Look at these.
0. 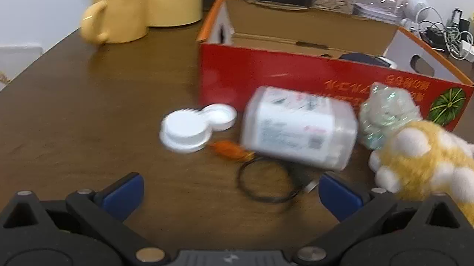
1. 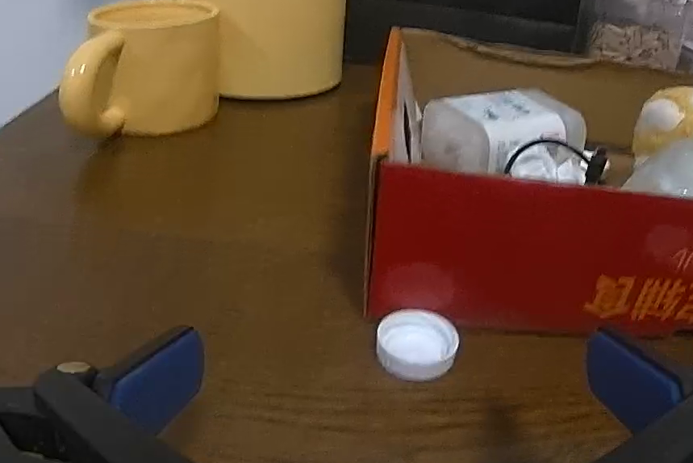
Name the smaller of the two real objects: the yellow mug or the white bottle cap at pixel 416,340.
white bottle cap
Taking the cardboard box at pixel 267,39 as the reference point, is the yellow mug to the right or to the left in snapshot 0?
left
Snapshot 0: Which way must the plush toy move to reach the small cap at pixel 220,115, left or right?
left
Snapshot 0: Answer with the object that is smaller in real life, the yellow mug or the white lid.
white lid
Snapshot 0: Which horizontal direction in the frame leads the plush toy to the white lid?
left
